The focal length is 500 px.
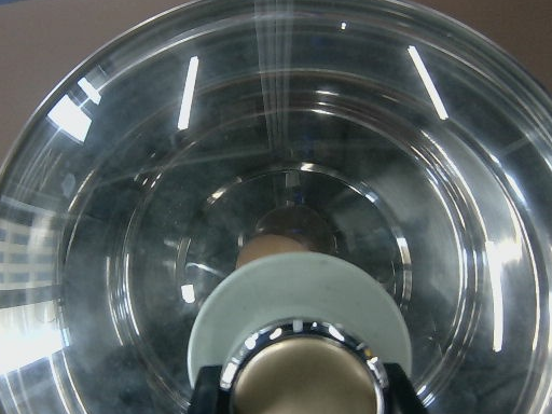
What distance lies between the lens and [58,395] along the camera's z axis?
212mm

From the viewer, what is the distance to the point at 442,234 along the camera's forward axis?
0.883 ft

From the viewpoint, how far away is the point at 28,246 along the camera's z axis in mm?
204

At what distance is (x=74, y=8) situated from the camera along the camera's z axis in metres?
0.315

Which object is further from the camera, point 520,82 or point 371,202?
point 371,202

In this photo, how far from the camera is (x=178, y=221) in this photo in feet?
0.920

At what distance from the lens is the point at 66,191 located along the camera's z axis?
0.692 feet

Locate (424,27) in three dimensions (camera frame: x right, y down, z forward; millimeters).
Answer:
(54, -66, 183)

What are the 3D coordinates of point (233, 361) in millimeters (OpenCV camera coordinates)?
(-12, 44, 142)

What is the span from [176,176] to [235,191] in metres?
0.036

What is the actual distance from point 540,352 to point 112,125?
19.9 centimetres

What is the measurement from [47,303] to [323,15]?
6.55 inches

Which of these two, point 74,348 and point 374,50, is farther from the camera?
point 74,348

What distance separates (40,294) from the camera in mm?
212

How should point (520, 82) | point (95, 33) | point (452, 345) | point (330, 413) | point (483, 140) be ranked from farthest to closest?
point (95, 33) → point (452, 345) → point (483, 140) → point (520, 82) → point (330, 413)

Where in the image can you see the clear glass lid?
(128,221)

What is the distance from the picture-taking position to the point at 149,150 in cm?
23.9

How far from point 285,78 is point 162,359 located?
16.3 centimetres
